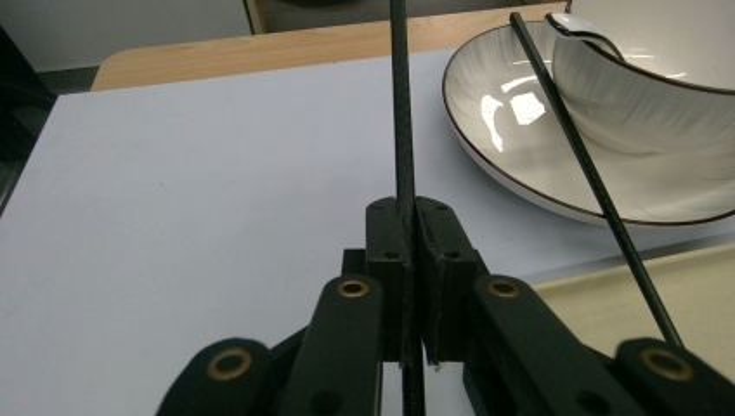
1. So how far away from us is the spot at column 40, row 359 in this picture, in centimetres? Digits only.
16.4
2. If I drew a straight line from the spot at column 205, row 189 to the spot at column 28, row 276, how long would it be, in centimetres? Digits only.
9.4
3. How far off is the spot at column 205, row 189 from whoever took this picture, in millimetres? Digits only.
221
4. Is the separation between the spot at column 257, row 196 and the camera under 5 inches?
No
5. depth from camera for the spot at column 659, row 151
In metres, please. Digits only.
0.198
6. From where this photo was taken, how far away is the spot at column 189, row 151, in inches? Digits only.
9.4
